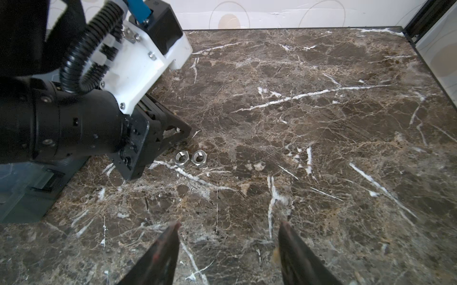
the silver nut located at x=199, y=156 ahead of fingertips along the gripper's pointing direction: 14.1 centimetres
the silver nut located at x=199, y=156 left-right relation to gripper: left
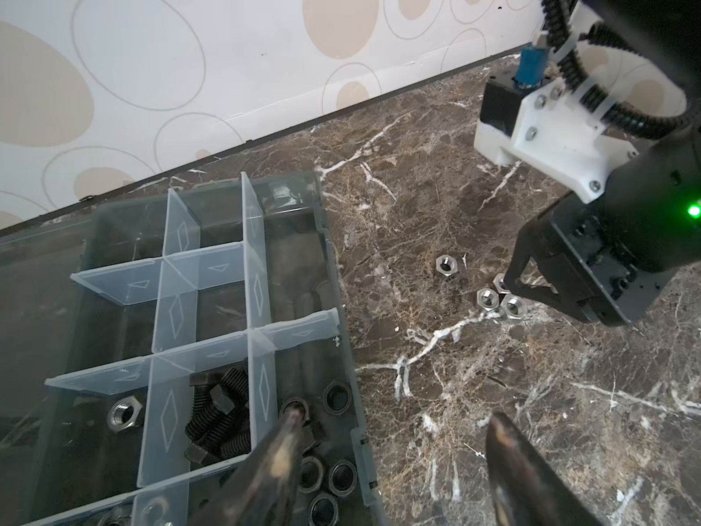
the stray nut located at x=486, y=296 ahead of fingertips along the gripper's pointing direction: 18.3 centimetres
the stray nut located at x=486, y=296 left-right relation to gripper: right
